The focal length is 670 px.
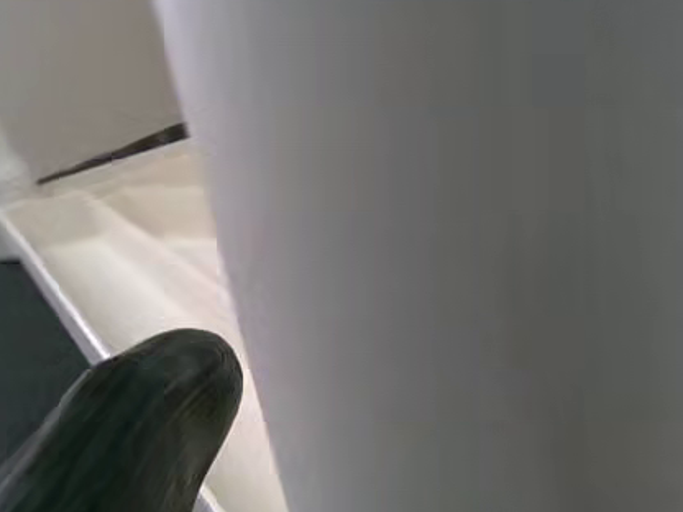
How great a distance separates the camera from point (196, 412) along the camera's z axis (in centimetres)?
7.7

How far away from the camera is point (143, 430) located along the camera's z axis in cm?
6.8

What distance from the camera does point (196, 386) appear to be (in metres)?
0.08

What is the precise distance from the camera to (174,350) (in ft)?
0.27

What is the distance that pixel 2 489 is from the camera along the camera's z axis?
5.9 centimetres

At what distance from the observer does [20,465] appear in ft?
0.20

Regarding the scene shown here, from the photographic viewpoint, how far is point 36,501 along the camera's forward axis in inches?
2.28

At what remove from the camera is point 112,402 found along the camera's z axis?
0.07 meters
